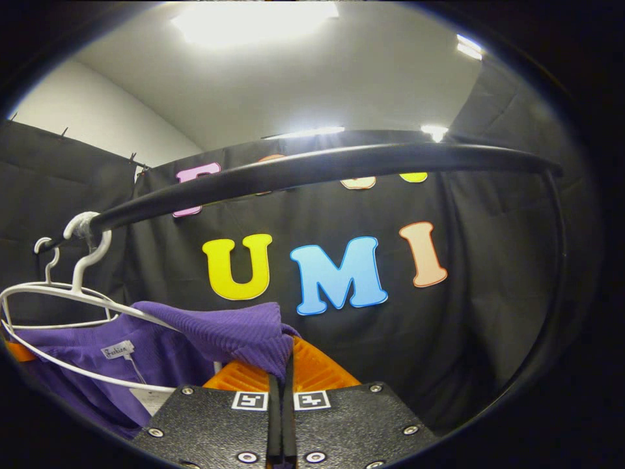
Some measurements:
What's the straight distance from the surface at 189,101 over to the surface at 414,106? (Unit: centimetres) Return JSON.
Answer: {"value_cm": 301.1}
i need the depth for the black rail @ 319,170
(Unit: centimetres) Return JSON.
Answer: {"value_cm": 9.0}
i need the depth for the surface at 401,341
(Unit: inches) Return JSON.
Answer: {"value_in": 28.5}
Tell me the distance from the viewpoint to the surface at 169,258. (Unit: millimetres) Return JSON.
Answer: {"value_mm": 859}
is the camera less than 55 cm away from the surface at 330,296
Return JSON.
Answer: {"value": false}
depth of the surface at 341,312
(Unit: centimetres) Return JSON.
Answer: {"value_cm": 77.2}
